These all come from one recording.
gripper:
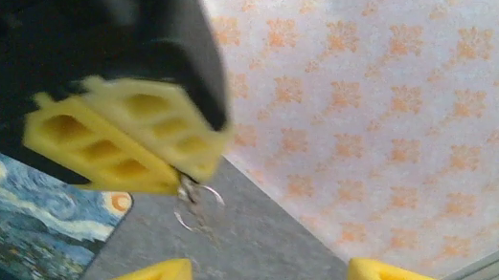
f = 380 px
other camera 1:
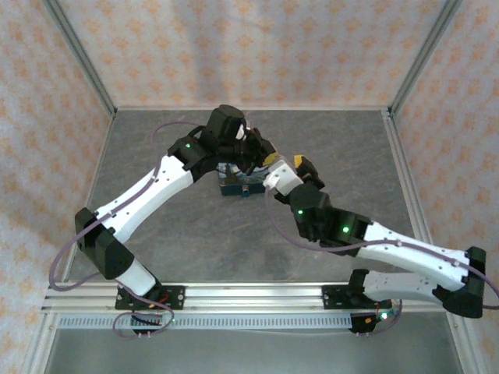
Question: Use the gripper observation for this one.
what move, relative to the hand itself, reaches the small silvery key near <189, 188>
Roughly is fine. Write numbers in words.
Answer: Left three centimetres, up zero centimetres and forward four centimetres

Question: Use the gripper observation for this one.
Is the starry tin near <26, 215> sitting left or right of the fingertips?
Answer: Left

